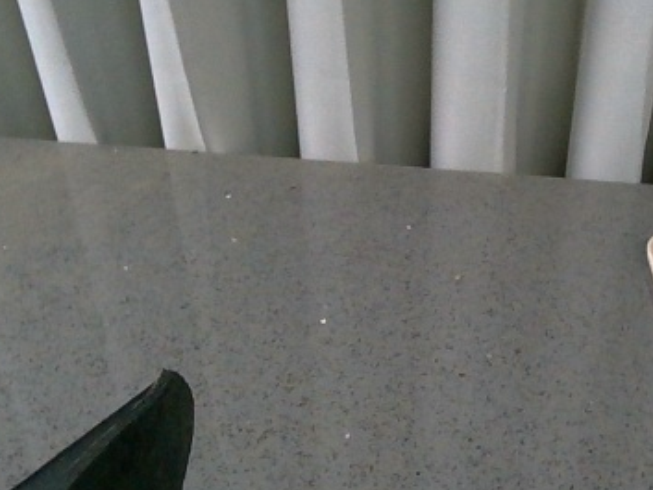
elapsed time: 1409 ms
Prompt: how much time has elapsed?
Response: 1409 ms

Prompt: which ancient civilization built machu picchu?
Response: the inca

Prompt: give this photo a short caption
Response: speckled surface beside pleated fabric

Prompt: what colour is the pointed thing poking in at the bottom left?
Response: it's a very dark, almost black colour.

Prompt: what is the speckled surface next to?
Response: it's next to some hanging pleated fabric that looks like a curtain.

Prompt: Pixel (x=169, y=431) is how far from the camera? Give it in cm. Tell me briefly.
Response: Close to 9 centimetres.

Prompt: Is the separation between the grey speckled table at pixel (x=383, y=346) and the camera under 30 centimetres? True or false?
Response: False

